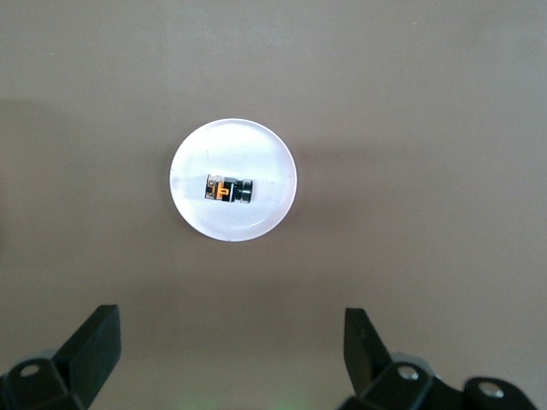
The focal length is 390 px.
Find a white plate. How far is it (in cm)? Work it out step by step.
Position in the image: (237, 149)
Endpoints: (169, 180), (296, 180)
Size in pixels = 296 − 169 = 127 px
Physical size ≈ 18.6 cm
Depth = focal length × physical size ÷ size in pixels = 390 × 18.6 ÷ 127 = 57.1 cm
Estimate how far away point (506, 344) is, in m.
0.659
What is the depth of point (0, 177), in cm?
56.6
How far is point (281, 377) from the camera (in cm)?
65.7
